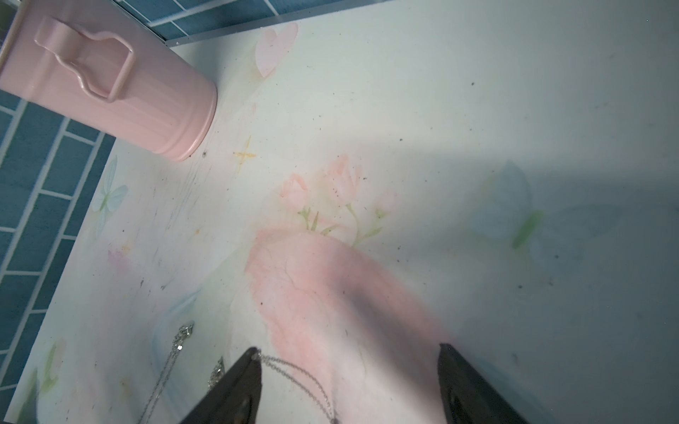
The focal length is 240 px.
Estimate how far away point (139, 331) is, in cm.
22.0
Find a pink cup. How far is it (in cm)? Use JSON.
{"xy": [83, 60], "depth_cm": 15.9}
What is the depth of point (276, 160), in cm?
18.0
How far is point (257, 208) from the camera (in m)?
0.179
